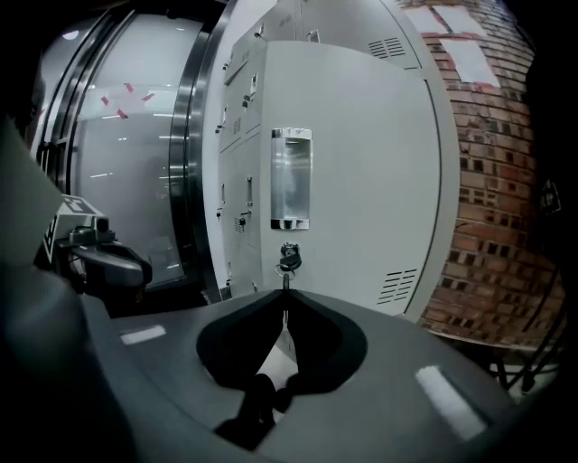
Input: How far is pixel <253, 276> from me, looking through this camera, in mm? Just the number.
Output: 567
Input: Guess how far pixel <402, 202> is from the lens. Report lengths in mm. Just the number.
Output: 181
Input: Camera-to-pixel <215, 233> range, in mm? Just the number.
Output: 750
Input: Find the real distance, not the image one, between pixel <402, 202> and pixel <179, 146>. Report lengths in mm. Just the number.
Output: 1105
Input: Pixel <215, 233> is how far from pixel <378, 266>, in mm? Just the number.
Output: 803
